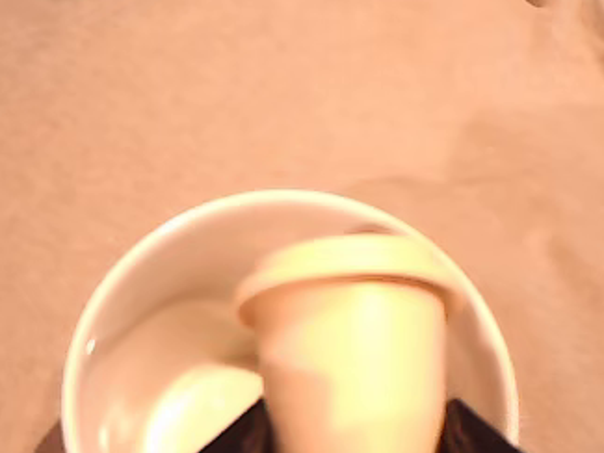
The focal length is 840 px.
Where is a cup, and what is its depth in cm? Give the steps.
Location: (344, 310)
Edges: (265, 396), (442, 378)
Apparent size = sqrt((442 - 265)**2 + (396 - 378)**2) = 178 px
Physical size ~ 2.6 cm
Distance from the camera = focal length * physical size / apparent size = 840 * 2.6 / 178 = 12.3 cm
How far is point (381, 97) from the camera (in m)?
0.282
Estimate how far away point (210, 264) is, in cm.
17.5
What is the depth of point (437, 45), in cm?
29.5
